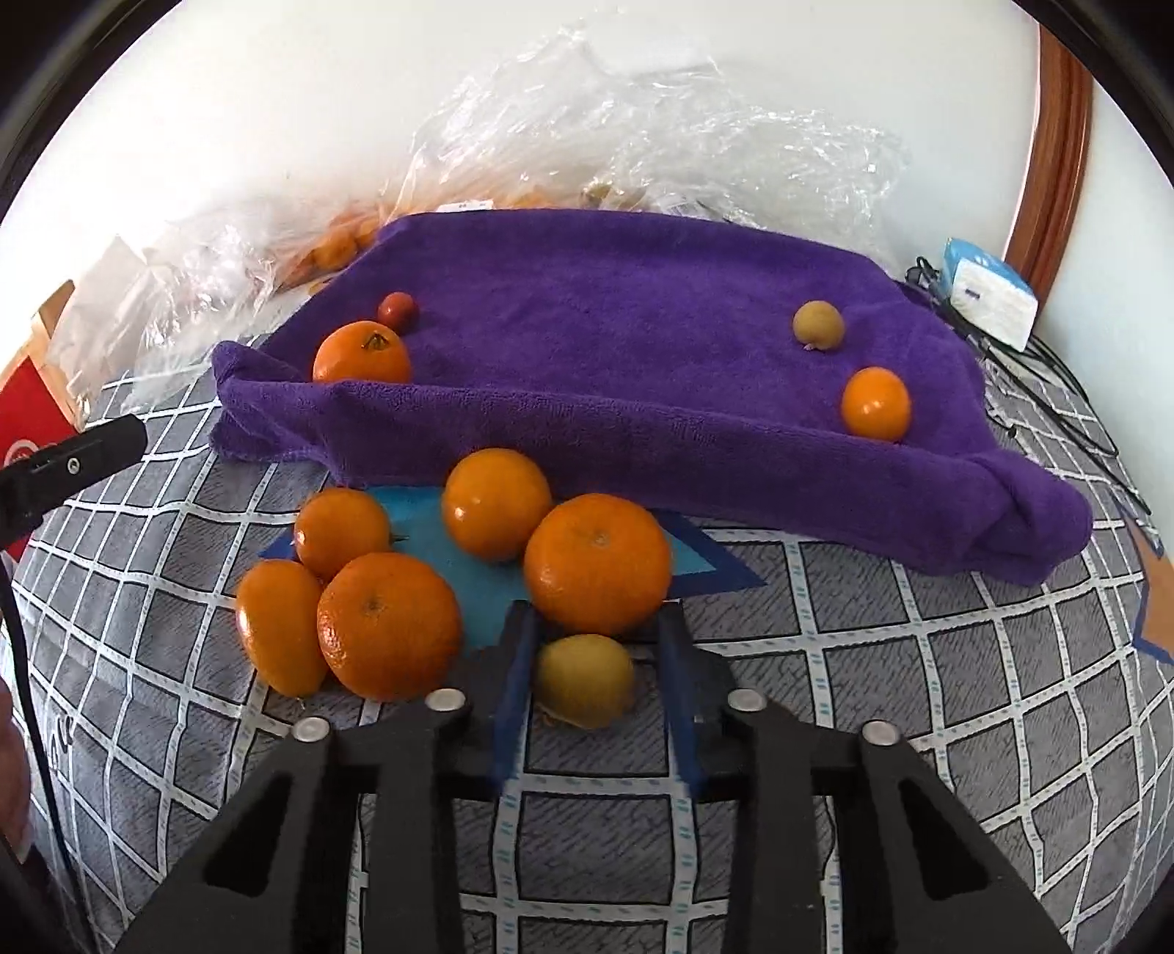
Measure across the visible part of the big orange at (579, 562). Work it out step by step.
Real size ≈ 3.8 cm
Endpoints: (524, 559), (671, 568)
Size in pixels = √((671 - 524)² + (568 - 559)²) = 147 px
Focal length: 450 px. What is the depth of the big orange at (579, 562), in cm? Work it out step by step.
Distance = focal length · real size / size in pixels = 450 · 3.8 / 147 = 11.6 cm
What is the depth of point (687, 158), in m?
0.285
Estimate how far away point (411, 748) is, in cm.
6.1
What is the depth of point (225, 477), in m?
0.159
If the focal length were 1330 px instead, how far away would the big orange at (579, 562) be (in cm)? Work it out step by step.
Distance = focal length · real size / size in pixels = 1330 · 3.8 / 147 = 34.4 cm
